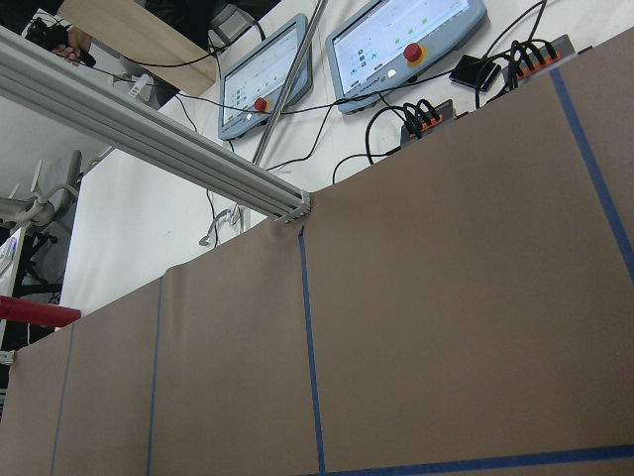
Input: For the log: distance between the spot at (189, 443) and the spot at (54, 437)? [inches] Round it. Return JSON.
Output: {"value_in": 21}
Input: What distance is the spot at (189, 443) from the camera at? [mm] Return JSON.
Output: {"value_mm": 753}
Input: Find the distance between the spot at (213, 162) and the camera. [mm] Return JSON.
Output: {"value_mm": 587}
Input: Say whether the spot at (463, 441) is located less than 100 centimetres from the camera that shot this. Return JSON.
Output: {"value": true}
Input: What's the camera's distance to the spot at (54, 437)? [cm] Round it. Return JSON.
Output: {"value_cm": 107}
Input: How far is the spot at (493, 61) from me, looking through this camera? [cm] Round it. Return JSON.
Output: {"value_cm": 69}
